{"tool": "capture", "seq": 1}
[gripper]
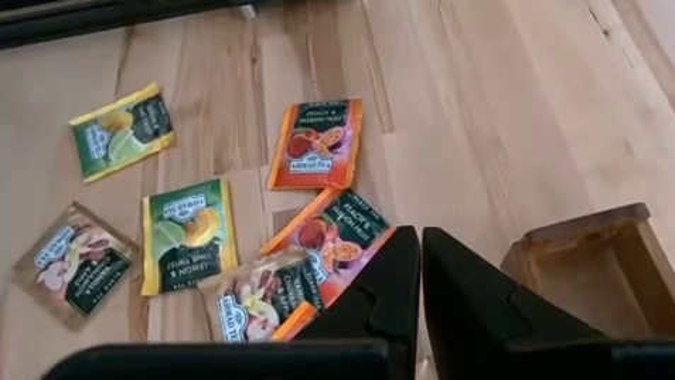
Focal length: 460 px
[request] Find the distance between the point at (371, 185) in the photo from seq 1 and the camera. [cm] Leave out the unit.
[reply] 33.5
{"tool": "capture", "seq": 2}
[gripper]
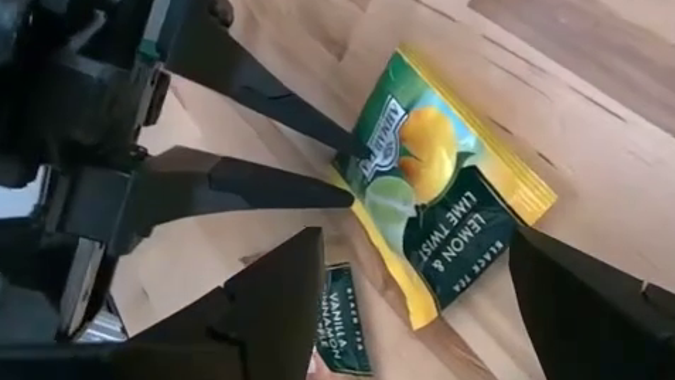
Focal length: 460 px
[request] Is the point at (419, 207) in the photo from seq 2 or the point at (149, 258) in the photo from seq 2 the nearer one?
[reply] point at (419, 207) in the photo from seq 2
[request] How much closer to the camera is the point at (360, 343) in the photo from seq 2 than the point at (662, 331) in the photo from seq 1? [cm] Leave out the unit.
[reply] 5.9
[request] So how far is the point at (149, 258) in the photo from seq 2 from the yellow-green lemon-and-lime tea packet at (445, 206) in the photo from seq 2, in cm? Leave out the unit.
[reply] 24.2
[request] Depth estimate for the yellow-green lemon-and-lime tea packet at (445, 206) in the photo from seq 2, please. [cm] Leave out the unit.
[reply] 15.1
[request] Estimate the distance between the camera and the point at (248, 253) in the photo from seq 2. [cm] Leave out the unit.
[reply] 23.8
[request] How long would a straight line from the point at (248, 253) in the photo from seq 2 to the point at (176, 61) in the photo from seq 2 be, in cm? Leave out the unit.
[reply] 12.1
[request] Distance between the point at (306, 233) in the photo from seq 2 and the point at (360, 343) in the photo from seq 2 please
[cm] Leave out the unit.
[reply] 9.7
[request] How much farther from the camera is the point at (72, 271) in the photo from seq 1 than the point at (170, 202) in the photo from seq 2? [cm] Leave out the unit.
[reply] 18.8
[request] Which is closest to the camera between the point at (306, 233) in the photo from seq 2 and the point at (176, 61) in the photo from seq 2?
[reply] point at (306, 233) in the photo from seq 2
